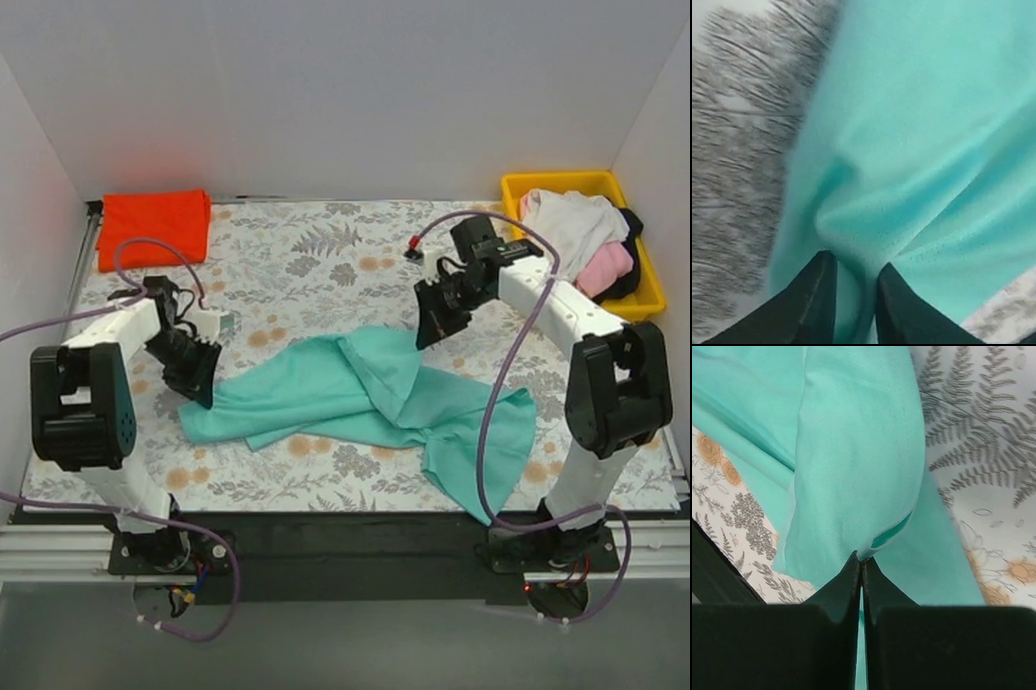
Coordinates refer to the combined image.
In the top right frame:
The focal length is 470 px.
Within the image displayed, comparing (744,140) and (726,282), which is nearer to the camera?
(744,140)

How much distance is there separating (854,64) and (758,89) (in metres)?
0.027

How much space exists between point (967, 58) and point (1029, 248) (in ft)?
0.310

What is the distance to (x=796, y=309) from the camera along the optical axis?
9.3 cm

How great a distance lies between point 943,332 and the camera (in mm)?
82

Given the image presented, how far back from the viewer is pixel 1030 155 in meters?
0.170

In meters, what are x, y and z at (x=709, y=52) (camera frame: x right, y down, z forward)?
(-0.037, -0.029, 0.116)

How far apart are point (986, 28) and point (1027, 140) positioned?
0.046m

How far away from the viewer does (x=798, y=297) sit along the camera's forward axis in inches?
3.95

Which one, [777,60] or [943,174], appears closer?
[777,60]

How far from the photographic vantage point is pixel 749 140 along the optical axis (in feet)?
0.438

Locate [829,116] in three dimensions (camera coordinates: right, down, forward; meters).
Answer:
(-0.010, -0.016, 0.135)

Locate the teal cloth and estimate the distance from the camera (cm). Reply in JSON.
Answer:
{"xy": [1022, 95], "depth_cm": 15.7}

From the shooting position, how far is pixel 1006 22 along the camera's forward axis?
141mm

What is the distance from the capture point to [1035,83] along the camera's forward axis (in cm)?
15.6

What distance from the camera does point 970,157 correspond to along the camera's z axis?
0.162m

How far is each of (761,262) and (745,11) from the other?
8.6 centimetres
